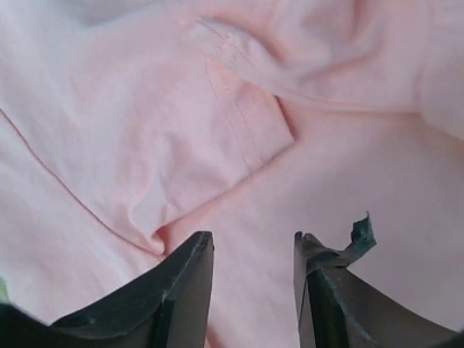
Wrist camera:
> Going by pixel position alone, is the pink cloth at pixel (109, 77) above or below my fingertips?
Above
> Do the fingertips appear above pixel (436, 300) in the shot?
Yes
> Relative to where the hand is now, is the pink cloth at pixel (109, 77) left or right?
Left
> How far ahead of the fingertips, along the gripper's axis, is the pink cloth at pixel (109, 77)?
11.2 centimeters
